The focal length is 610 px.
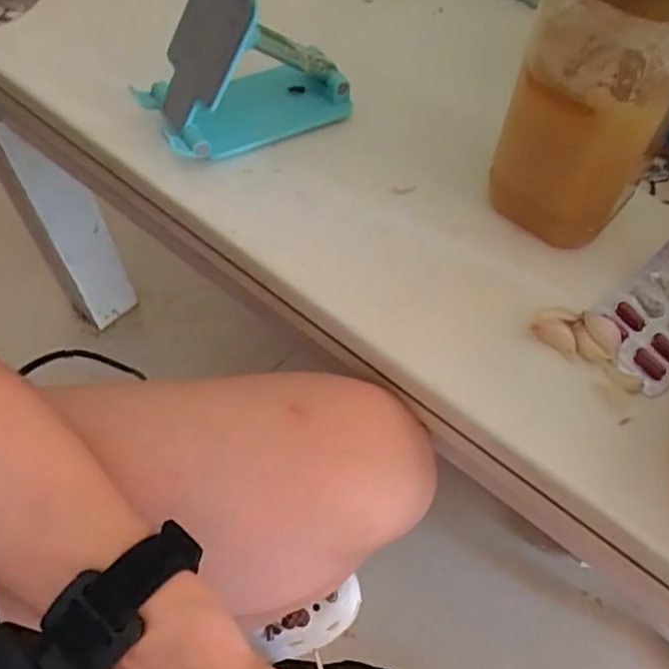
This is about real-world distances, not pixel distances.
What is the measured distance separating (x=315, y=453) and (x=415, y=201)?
172 millimetres

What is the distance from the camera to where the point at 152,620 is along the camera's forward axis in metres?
0.247

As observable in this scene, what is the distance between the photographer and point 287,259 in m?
0.358

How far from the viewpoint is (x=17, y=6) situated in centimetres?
47.4

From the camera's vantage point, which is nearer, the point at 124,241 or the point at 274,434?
the point at 274,434

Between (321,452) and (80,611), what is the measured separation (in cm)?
11.6

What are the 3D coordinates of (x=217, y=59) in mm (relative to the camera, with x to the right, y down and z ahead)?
(-67, -161, 364)

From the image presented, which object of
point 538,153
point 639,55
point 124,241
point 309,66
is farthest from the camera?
point 124,241

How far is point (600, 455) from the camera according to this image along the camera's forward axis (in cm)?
28.8

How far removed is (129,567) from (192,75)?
0.283 meters

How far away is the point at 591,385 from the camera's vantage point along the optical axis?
0.307m

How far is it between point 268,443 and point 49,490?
0.095m

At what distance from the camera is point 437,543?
723mm

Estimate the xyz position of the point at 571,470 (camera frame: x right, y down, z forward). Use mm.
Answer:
(113, 65, 285)

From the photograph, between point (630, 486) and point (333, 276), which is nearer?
point (630, 486)

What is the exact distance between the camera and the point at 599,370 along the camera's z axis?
310mm

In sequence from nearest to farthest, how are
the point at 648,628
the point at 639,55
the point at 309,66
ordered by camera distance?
the point at 639,55 < the point at 309,66 < the point at 648,628

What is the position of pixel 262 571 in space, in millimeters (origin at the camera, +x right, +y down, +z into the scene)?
(-34, 115, 303)

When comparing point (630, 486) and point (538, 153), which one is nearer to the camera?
point (630, 486)

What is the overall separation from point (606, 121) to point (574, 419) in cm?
14.6

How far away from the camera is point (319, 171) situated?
39.7cm

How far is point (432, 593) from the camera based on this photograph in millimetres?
703

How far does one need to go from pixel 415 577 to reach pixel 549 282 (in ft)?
1.586
